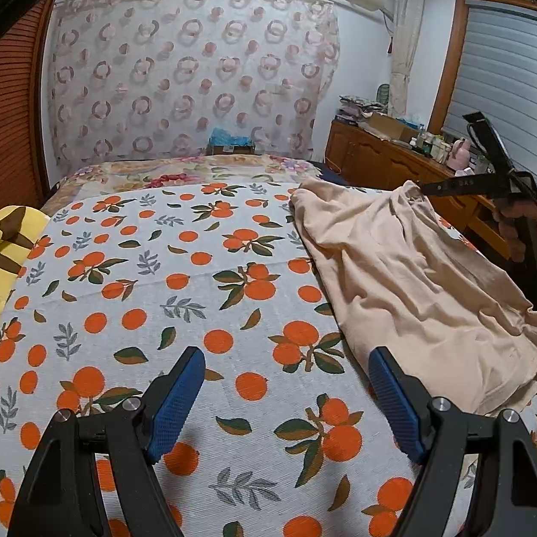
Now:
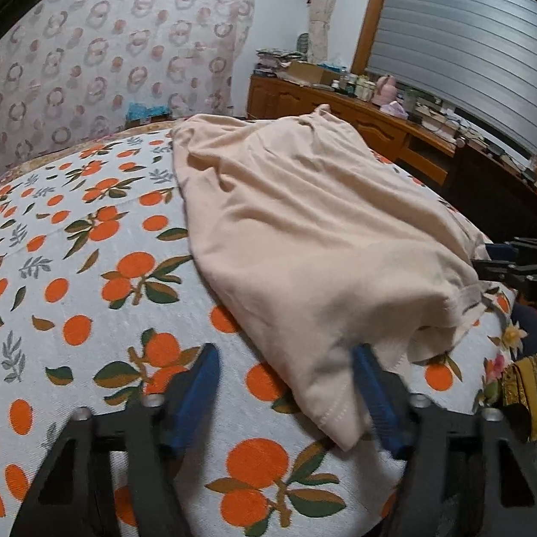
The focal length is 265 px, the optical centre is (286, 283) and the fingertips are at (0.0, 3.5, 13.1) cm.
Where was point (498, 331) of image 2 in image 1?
out of view
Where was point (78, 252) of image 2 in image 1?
[237, 306]
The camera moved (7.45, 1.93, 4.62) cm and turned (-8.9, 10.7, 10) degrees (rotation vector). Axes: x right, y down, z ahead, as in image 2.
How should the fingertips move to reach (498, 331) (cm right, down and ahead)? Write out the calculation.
Same point in image 1: out of view, so can't triangulate
Estimated depth ≈ 17.2 cm
Right of the camera ≈ 18.5 cm
Down from the camera ≈ 4.2 cm
From the fingertips = (right, down, depth) - fingertips = (18.5, 4.2, 17.2) - (0.0, 3.5, 13.1) = (18.5, 0.7, 4.1) cm
Would closing now pinch that exact spot? no
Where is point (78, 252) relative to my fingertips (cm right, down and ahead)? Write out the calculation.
Same point in image 1: (237, 306)
Lens distortion: too large to triangulate
Estimated depth ≈ 14.4 cm
Right of the camera ≈ -14.8 cm
Down from the camera ≈ -2.2 cm
From the fingertips = (right, down, depth) - fingertips = (-14.8, -2.2, 14.4) - (0.0, 3.5, 13.1) = (-14.8, -5.7, 1.3) cm
Would closing now pinch that exact spot? no
